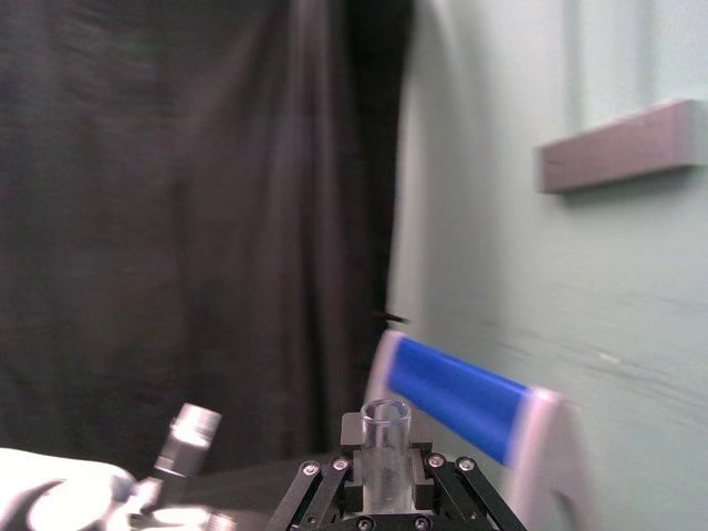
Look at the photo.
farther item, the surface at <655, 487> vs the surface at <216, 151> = the surface at <216, 151>
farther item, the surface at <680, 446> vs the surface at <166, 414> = the surface at <166, 414>
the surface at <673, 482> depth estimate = 0.626 metres
